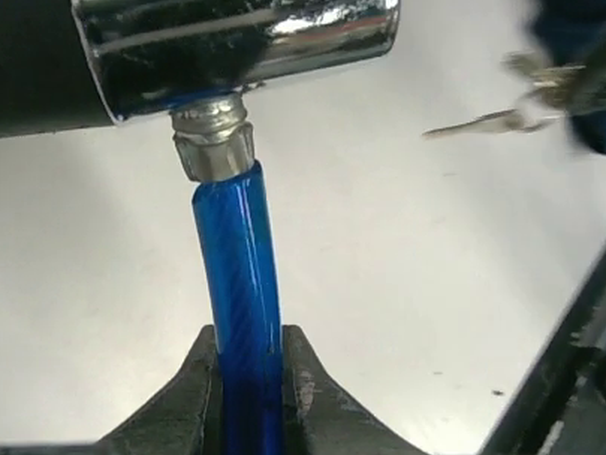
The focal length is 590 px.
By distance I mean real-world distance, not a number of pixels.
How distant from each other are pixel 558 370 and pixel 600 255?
4.17 inches

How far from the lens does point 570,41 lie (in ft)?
1.493

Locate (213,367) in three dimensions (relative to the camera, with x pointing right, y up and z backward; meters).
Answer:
(-0.017, -0.026, -0.107)

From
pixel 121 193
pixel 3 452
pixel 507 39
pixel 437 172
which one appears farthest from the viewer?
pixel 507 39

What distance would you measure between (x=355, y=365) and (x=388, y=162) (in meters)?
0.123

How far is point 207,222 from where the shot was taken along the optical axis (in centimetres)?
9.1

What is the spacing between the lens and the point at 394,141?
1.199 feet

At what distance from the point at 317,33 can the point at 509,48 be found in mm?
420

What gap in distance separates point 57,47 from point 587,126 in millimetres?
484

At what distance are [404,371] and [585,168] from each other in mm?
262

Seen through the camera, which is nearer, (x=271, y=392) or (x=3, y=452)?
(x=3, y=452)

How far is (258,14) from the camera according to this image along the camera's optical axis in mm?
71

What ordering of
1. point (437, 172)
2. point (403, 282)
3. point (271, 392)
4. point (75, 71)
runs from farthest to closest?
point (437, 172) > point (403, 282) > point (271, 392) > point (75, 71)

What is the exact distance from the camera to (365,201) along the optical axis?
1.129 feet

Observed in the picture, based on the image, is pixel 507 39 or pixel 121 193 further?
pixel 507 39

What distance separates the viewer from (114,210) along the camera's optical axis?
255mm

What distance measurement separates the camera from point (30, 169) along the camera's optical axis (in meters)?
0.237

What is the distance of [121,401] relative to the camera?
0.244 meters

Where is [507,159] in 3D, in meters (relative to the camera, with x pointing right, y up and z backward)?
(0.146, 0.048, -0.431)

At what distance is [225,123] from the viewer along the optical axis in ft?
0.277

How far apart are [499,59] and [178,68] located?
0.414 m

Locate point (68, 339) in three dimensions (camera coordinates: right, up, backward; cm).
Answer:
(-9.8, -4.6, -23.5)

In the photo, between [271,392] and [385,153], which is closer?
[271,392]
